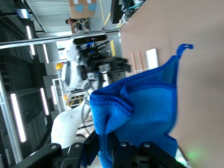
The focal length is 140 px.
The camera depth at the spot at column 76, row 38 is 33.2 centimeters.
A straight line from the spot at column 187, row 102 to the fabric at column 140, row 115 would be 66.0 centimeters long.
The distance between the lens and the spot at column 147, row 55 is 97.0 centimeters.
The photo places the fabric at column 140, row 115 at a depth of 14.6 centimeters.
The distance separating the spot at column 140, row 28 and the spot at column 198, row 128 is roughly 74.0 centimeters.
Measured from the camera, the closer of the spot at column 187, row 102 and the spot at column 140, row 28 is the spot at column 187, row 102.
